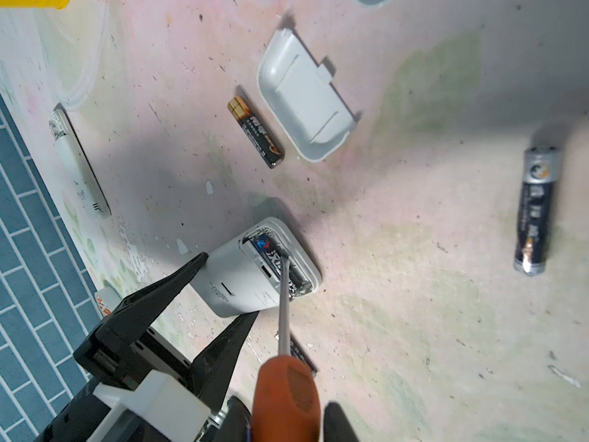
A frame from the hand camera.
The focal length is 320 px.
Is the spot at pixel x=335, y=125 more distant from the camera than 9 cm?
yes

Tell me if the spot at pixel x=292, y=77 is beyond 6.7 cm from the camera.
yes

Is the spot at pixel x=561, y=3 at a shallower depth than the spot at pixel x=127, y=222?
yes

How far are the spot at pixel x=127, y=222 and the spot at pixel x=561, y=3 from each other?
around 42.3 cm

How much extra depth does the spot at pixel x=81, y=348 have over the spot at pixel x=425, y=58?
around 7.1 cm

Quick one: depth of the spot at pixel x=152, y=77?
around 24.7 cm

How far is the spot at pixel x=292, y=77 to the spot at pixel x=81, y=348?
around 20.0 cm

